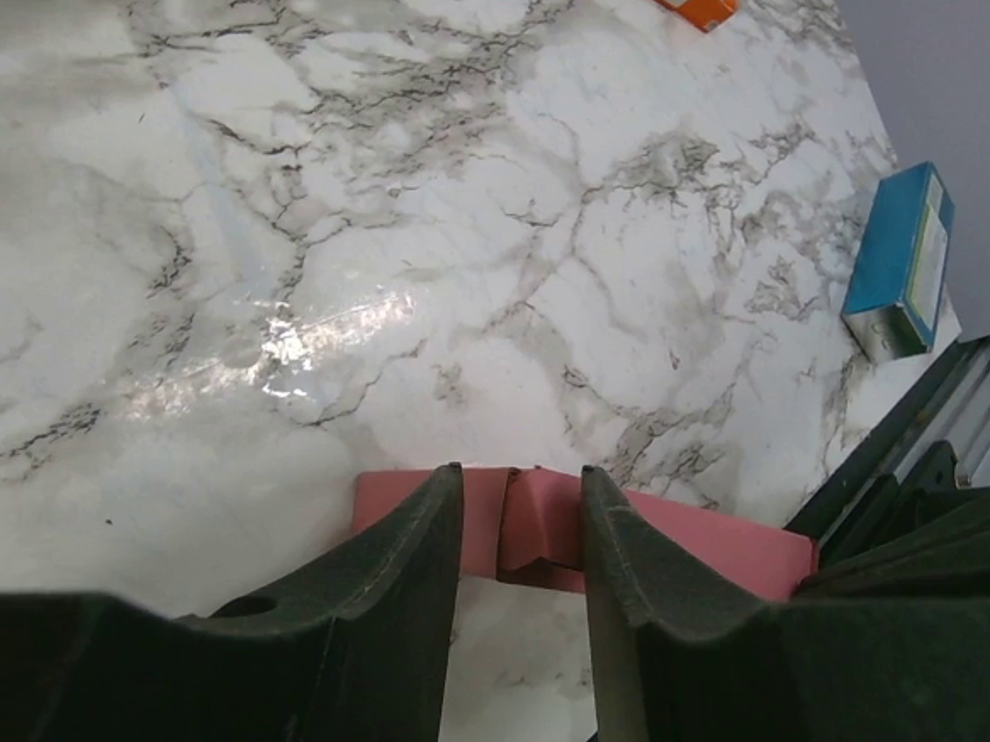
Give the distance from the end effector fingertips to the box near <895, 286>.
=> 38.6 centimetres
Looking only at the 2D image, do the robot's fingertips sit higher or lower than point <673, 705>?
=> higher
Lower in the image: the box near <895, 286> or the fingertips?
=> the fingertips
